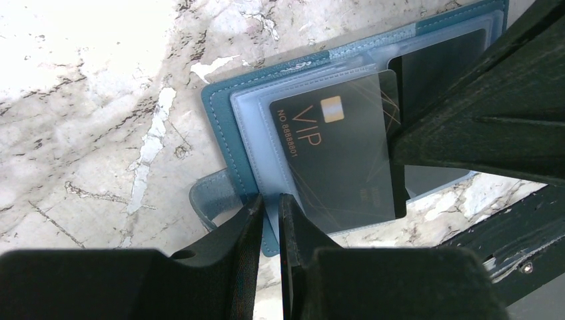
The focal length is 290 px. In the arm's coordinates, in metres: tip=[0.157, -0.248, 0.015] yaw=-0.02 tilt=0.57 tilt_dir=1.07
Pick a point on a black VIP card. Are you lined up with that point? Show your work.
Black VIP card: at (336, 121)
Spot straight below the gripper: (270, 198)
Error right in the picture ≈ 0.030 m
Error up in the picture ≈ 0.041 m
Picture right, in the arm's axes = (cos(yaw), sin(yaw)) = (cos(-0.02), sin(-0.02)) = (1.000, -0.020)
Picture up, in the arm's axes = (-sin(yaw), cos(yaw)) = (0.020, 1.000)
Move = error right × picture right + error up × picture up = 0.030 × (1.000, -0.020) + 0.041 × (0.020, 1.000) = (0.031, 0.040) m
Goal = tip + move = (0.157, -0.248) + (0.031, 0.040) = (0.188, -0.208) m
Distance to move = √(0.031² + 0.040²) = 0.051 m
Lined up (within 0.02 m)? 0.051 ≥ 0.02, so no
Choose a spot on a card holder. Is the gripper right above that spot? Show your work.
Card holder: at (399, 49)
Spot straight below the gripper: (270, 198)
Error right in the picture ≈ 0.063 m
Error up in the picture ≈ 0.072 m
Picture right, in the arm's axes = (cos(yaw), sin(yaw)) = (cos(-0.02), sin(-0.02)) = (1.000, -0.020)
Picture up, in the arm's axes = (-sin(yaw), cos(yaw)) = (0.020, 1.000)
Move = error right × picture right + error up × picture up = 0.063 × (1.000, -0.020) + 0.072 × (0.020, 1.000) = (0.064, 0.071) m
Goal = tip + move = (0.157, -0.248) + (0.064, 0.071) = (0.221, -0.177) m
Distance to move = √(0.064² + 0.071²) = 0.096 m
Lined up (within 0.02 m)? 0.096 ≥ 0.02, so no
